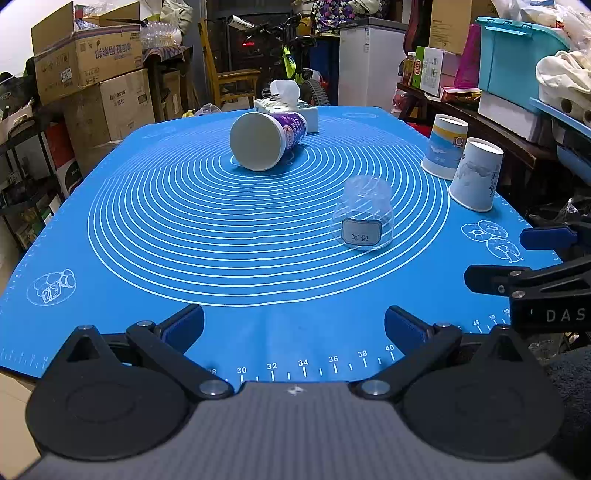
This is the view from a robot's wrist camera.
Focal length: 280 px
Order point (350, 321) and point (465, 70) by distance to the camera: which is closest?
Point (350, 321).
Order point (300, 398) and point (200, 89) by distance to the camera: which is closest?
Point (300, 398).
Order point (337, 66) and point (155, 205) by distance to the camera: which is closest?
Point (155, 205).
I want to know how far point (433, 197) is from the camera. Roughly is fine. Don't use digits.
Thirty-one centimetres.
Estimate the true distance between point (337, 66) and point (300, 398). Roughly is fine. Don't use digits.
Two hundred twenty-five centimetres.
